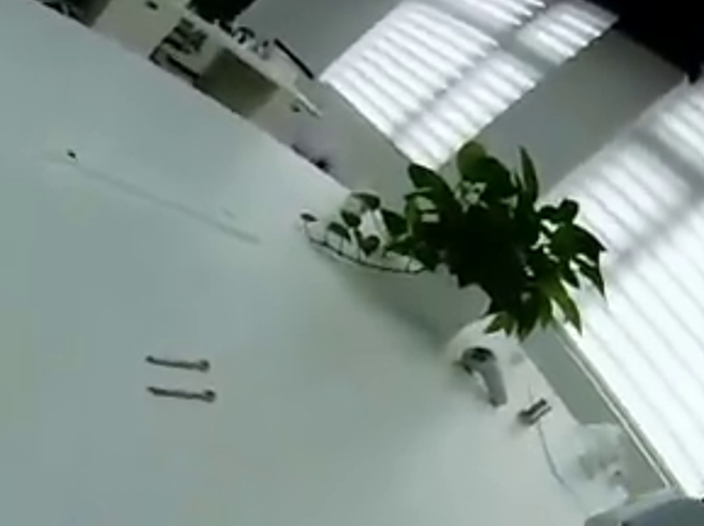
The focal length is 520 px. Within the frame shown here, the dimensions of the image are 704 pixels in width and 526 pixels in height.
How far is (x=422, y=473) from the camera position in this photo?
468 millimetres

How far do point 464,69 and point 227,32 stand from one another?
1.646 meters

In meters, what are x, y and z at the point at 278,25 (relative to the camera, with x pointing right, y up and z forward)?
(-0.761, 2.516, 4.948)

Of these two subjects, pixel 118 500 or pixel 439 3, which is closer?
pixel 118 500

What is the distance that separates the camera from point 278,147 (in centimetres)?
120.2

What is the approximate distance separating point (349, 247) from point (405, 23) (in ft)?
12.086

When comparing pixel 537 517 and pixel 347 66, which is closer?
pixel 537 517

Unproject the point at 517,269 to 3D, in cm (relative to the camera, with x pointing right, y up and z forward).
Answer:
(27.8, -0.3, 84.5)

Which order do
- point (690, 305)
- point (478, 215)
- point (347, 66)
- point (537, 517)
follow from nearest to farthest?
point (537, 517)
point (478, 215)
point (690, 305)
point (347, 66)

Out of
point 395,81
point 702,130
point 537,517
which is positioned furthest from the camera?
point 395,81

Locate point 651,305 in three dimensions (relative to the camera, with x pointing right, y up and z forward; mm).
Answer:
(1442, -135, 2203)

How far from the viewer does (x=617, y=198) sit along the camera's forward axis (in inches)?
97.67

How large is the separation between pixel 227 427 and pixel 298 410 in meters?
0.089

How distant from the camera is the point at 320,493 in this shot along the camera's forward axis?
329 mm

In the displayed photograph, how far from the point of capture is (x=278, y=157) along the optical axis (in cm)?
113.0

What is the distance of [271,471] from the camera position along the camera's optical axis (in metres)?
0.310

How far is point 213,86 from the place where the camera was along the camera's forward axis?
144.42 inches

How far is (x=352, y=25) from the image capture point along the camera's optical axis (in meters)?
4.313

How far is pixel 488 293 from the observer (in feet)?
2.759

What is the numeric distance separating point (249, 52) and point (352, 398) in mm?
3140

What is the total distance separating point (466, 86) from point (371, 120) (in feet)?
2.408

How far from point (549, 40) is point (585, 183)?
1.242 metres

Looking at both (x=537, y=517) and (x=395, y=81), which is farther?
(x=395, y=81)
